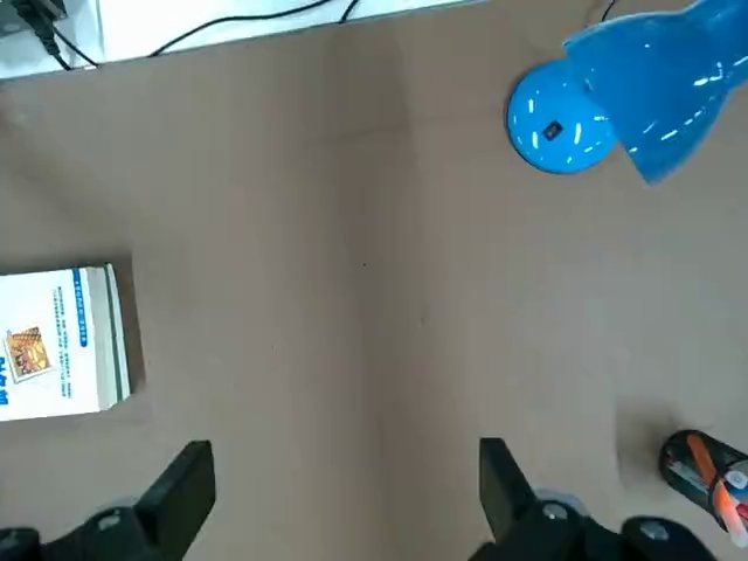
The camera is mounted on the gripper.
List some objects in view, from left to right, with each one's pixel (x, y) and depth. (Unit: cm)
1. thick white book: [62, 345], 51.8 cm
2. blue desk lamp: [655, 84], 25.3 cm
3. orange pen: [725, 505], 48.5 cm

